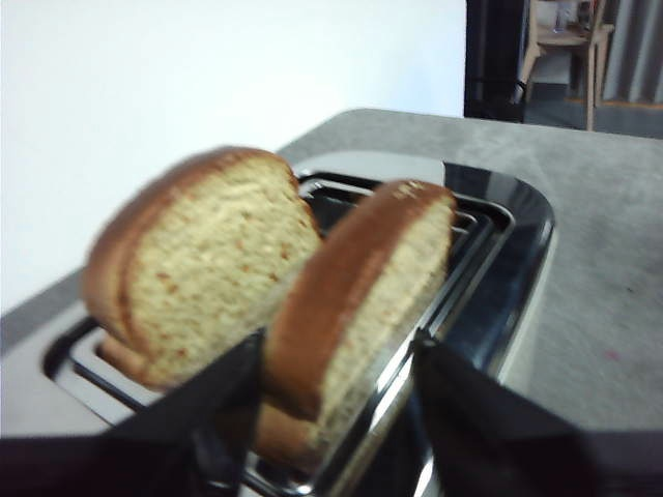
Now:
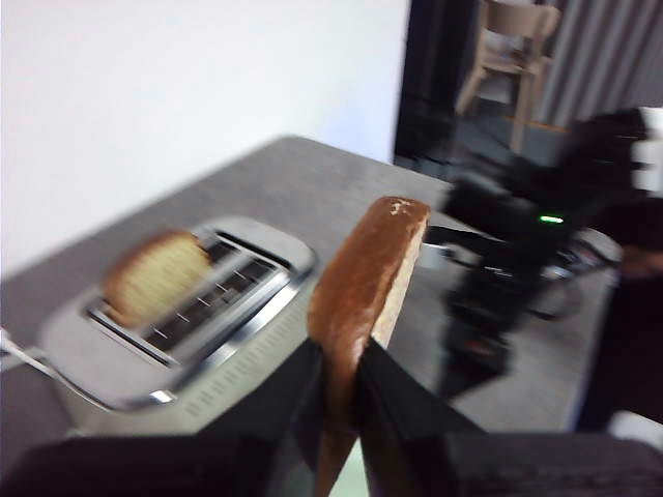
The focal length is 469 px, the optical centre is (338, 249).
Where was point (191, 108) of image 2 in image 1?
[235, 71]
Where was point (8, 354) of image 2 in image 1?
out of view
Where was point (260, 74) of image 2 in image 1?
[316, 29]
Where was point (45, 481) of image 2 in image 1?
on the gripper
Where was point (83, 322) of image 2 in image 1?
[46, 379]
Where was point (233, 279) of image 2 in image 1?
hidden
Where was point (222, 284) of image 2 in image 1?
hidden
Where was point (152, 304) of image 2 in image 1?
[212, 320]
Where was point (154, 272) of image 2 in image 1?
[209, 242]
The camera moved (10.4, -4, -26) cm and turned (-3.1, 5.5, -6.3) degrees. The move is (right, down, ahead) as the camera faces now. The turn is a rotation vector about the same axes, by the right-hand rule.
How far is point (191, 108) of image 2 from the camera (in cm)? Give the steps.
In image 1: (235, 71)
Lens distortion: small
With the camera's turn undone = (235, 71) rotated by (3.1, -5.5, 6.3) degrees = (207, 23)
Shift in y = 23 − 108 = -85 px
Pixels from centre = 23 − 249 = -226 px
Depth = (focal length × move down − pixels from centre × move ahead) ÷ shift = (469 × (-4) − (-226) × (-26)) ÷ (-85) = (-1876 − 5876) ÷ (-85) = -7752 ÷ (-85) = 91.2 cm
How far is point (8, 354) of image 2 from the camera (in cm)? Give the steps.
In image 1: out of view, so can't triangulate
Depth ≈ 59.9 cm
